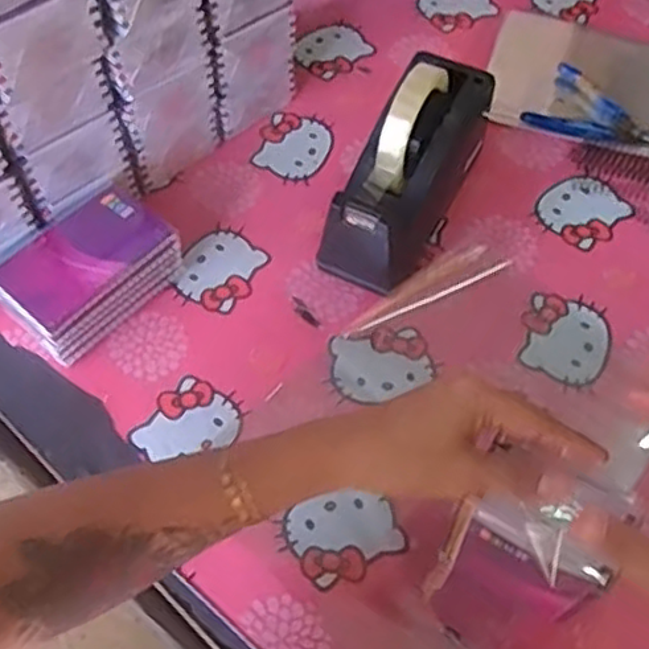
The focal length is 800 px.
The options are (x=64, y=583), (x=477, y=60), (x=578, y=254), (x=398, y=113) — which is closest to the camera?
(x=64, y=583)

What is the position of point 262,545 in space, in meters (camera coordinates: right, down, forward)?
(-0.045, 0.160, 0.578)

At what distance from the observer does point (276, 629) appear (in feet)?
1.792

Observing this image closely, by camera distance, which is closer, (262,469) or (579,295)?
(262,469)

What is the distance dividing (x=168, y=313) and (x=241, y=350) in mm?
74

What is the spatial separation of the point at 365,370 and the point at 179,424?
0.156m

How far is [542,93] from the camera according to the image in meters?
0.834

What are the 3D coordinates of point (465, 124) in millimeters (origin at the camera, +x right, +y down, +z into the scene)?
(121, -171, 692)

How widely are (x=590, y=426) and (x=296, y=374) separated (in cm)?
23.4

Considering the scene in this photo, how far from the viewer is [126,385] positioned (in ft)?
2.132

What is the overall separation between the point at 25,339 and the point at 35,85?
0.209 metres

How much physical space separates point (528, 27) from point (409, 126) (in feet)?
1.091

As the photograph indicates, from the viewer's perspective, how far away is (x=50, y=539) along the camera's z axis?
0.391m

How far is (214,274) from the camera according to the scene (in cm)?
70.7

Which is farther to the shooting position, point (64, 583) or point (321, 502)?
point (321, 502)

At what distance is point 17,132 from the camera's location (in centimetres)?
61.1

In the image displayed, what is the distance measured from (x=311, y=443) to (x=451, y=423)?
0.249 feet

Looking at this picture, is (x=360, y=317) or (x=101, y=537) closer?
(x=101, y=537)

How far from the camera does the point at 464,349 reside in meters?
0.663

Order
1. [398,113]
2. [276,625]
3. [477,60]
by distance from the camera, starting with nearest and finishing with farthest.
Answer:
[276,625]
[398,113]
[477,60]

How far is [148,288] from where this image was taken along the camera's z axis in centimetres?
69.3

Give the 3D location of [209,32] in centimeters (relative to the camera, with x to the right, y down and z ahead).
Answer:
(-9.7, -24.7, 68.3)

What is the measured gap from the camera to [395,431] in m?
0.431
